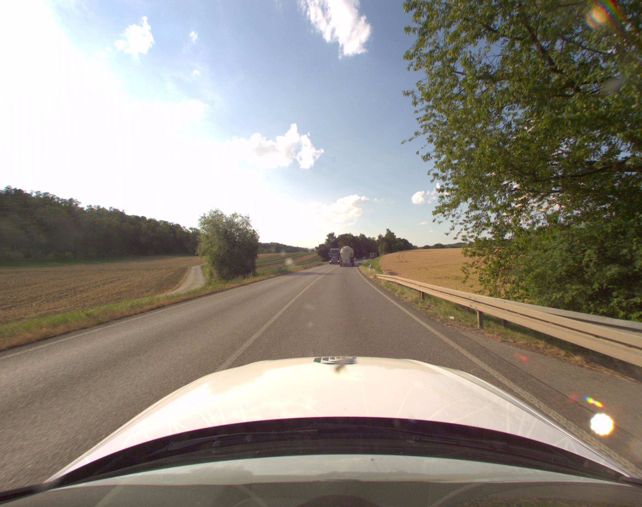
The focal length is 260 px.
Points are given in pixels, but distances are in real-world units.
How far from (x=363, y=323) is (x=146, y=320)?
217 inches

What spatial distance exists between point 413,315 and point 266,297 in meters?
6.09

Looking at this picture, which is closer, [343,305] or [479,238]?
[343,305]

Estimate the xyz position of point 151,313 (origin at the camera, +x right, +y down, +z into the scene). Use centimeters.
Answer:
(-496, 173, 793)

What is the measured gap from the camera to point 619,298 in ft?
17.4

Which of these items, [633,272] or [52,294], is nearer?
[633,272]

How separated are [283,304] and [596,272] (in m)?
8.03

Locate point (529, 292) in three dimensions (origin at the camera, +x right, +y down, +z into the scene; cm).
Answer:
(571, 106, 696)

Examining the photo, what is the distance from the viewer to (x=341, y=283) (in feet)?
53.3

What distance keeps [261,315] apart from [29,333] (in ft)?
15.1

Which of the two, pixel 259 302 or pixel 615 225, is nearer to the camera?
pixel 615 225

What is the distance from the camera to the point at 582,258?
544cm

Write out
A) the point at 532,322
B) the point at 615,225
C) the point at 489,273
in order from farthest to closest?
the point at 489,273 → the point at 615,225 → the point at 532,322

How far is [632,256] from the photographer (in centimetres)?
509

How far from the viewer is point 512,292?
8.70 metres

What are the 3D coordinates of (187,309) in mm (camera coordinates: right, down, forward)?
(-4240, 1752, 8535)

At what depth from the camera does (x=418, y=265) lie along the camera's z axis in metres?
62.8

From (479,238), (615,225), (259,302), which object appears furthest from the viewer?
(479,238)

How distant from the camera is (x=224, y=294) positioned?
12154 millimetres

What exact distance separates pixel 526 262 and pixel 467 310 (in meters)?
1.90

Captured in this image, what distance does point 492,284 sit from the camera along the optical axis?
38.7ft

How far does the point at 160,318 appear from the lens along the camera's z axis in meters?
7.24

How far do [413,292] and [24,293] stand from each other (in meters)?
47.3
